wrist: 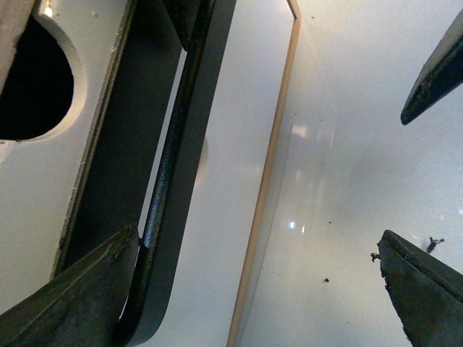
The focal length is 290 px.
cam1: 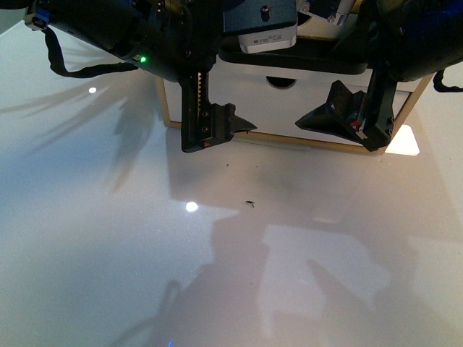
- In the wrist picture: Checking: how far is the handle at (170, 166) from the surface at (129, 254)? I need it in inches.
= 1.2
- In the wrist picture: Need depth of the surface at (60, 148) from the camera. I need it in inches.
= 3.6
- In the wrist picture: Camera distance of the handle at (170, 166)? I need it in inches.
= 3.5
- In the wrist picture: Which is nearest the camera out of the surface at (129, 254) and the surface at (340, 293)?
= surface at (129, 254)
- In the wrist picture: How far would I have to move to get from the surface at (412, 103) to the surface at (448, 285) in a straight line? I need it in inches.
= 2.5
